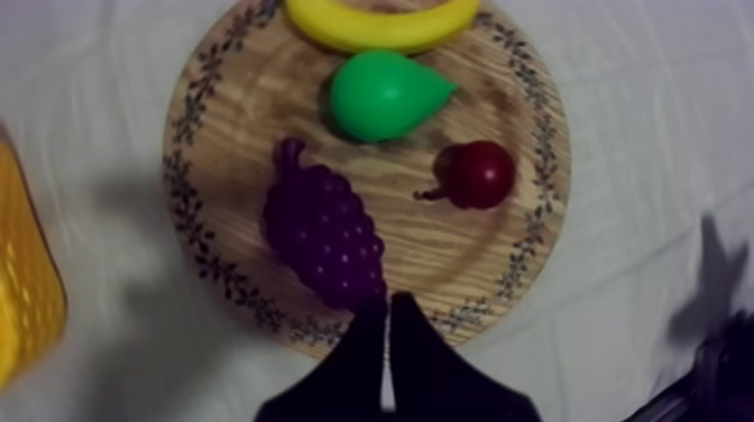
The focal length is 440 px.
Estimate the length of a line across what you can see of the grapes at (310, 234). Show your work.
Actual span: about 7.1 cm
Edge pixels: (280, 258), (360, 196)
Span in pixels = sqrt((360 - 280)^2 + (258 - 196)^2) = 101 px
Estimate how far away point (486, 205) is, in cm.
30.9
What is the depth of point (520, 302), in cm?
35.1
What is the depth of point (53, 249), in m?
0.291
